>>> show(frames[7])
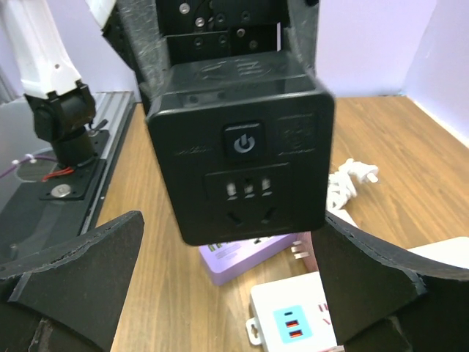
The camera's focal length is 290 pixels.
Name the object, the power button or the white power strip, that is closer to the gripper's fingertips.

the power button

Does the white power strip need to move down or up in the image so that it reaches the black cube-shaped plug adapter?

up

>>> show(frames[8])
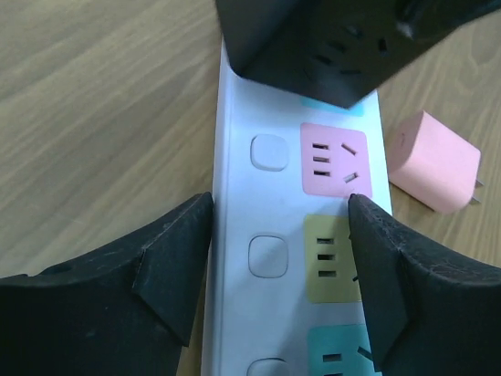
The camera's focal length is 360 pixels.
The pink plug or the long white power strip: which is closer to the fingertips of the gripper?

the long white power strip

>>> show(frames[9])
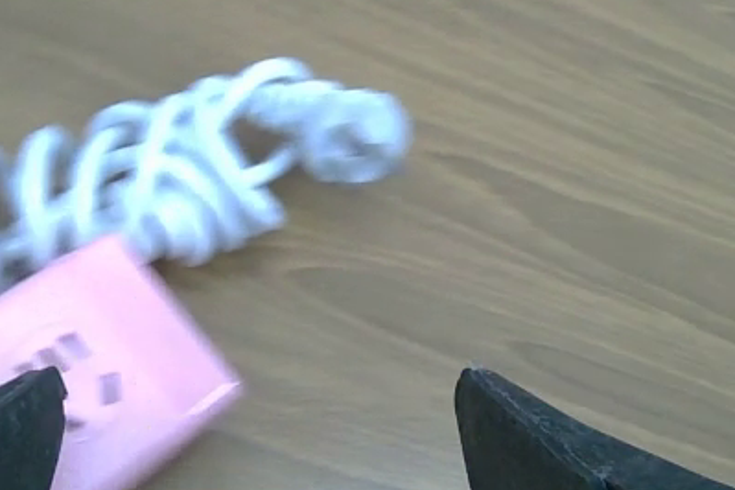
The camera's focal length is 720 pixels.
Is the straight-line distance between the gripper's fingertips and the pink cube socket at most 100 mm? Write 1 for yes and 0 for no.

1

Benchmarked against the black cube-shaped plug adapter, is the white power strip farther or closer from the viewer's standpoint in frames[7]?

farther

